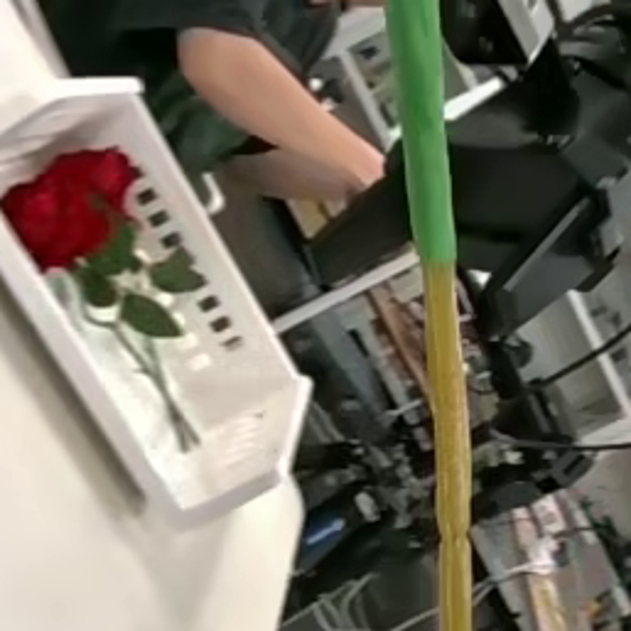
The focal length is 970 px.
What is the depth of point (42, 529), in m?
0.655
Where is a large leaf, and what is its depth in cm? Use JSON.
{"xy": [138, 313], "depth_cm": 85.1}
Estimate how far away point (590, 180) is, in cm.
37.5
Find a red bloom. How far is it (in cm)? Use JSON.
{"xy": [72, 209], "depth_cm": 76.1}
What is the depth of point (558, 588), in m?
3.512
